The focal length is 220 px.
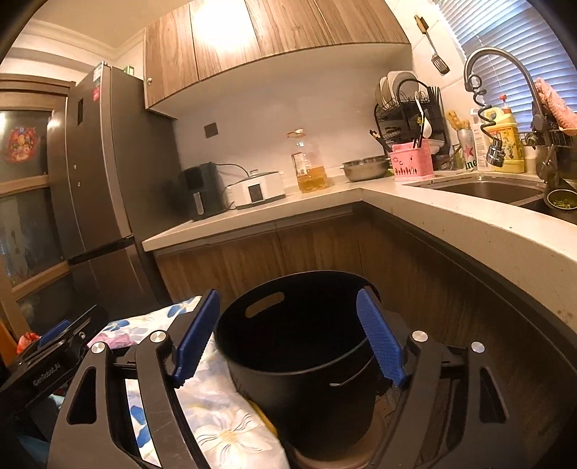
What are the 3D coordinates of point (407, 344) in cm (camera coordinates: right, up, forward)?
(4.6, -4.1, 6.9)

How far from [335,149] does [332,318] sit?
1136 millimetres

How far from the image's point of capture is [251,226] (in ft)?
2.791

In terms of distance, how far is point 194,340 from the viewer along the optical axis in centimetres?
8.3

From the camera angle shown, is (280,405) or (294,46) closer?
(280,405)

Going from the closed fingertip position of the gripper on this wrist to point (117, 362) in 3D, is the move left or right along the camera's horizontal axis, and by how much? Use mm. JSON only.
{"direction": "left", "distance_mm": 70}

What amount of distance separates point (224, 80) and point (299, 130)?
51.4cm

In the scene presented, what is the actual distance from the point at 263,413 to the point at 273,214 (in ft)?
2.210

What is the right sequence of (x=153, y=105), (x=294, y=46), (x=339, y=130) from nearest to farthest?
(x=294, y=46) < (x=153, y=105) < (x=339, y=130)

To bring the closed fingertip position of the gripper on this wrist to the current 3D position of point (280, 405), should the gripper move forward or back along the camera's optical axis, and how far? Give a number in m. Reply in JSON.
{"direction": "forward", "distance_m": 0.064}

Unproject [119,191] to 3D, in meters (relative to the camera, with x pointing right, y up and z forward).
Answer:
(-0.749, 0.200, 0.772)

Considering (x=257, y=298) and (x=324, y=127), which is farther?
(x=324, y=127)

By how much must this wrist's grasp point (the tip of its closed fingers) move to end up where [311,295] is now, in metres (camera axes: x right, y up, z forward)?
(0.041, -0.069, 0.255)

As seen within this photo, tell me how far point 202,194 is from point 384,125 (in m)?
1.159

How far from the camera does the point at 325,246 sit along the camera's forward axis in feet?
2.776

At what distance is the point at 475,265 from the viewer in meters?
0.219

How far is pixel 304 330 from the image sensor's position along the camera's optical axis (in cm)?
38.9

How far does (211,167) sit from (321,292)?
1.071 m

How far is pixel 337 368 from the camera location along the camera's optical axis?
17.9 cm

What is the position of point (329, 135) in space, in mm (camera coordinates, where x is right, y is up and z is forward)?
(257, 611, 1244)

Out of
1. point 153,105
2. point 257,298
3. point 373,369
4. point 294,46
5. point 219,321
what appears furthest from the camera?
point 153,105

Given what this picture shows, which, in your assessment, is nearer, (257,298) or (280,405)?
(280,405)

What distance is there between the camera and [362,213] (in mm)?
801

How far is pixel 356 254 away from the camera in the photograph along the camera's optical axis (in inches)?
33.26

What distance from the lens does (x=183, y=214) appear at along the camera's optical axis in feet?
4.241

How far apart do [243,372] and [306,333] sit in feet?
0.720

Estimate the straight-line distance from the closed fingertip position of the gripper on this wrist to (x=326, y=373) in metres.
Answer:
0.107
